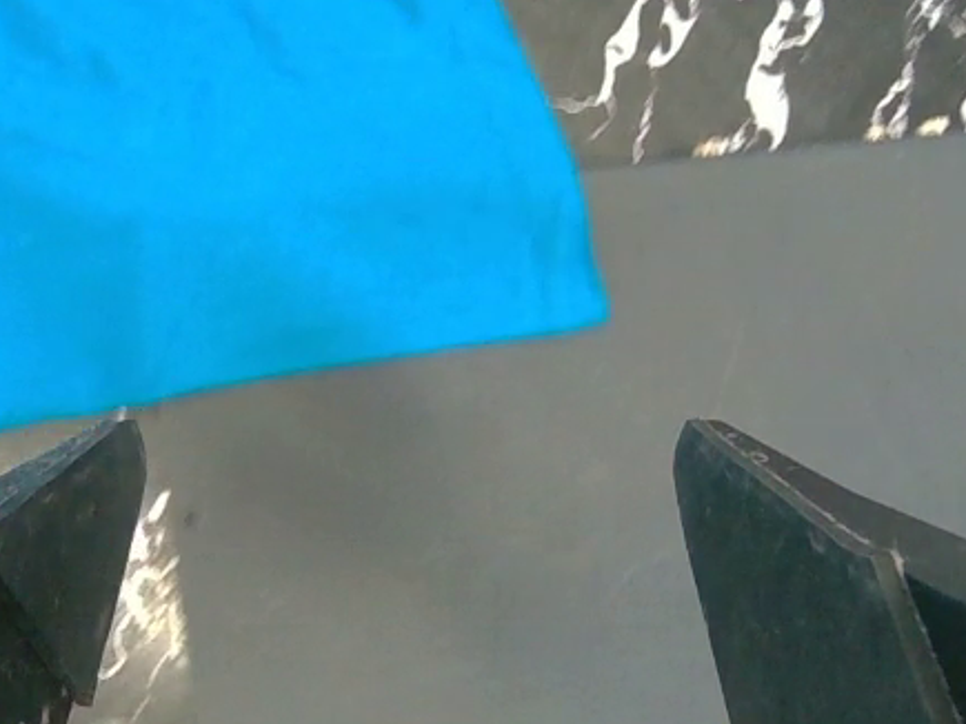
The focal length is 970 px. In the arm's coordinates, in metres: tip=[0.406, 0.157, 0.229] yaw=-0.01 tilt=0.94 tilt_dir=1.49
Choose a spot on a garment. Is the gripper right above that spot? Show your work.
Garment: at (16, 116)
Spot straight below the gripper: (334, 401)
Gap right in the image ≈ -0.111 m
Gap up in the image ≈ 0.100 m
Image right, in the arm's axes = (cos(yaw), sin(yaw)) = (cos(-0.01), sin(-0.01)) = (1.000, -0.010)
Image up, in the arm's axes = (-sin(yaw), cos(yaw)) = (0.010, 1.000)
Move = gap right × image right + gap up × image up = -0.111 × (1.000, -0.010) + 0.100 × (0.010, 1.000) = (-0.110, 0.101) m
Target = tip + move = (0.406, 0.157) + (-0.110, 0.101) = (0.296, 0.258) m
Length of the move = √((-0.110)² + 0.101²) = 0.149 m
Lined up (within 0.02 m)? 0.149 ≥ 0.02, so no
